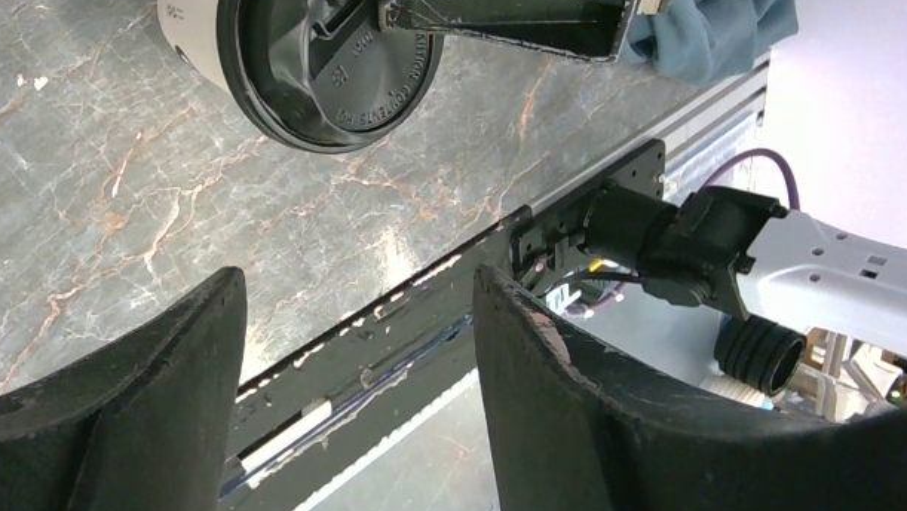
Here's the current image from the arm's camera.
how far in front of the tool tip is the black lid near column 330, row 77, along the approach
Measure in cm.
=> 8.9
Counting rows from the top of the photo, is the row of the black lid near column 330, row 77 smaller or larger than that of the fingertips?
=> smaller
